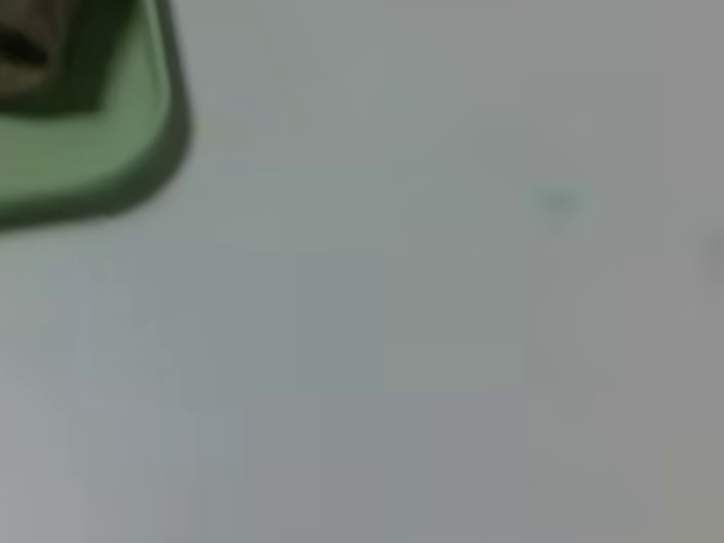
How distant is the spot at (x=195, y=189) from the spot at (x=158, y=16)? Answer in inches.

I get 2.3 in.

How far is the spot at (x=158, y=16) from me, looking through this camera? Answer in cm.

Looks like 41.5 cm.

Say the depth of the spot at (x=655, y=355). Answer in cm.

Somewhere near 39.2 cm.

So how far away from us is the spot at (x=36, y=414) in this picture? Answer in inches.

Somewhere near 14.4 in.

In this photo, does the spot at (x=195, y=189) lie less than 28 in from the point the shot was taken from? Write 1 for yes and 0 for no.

1

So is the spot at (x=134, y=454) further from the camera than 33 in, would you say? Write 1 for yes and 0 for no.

0

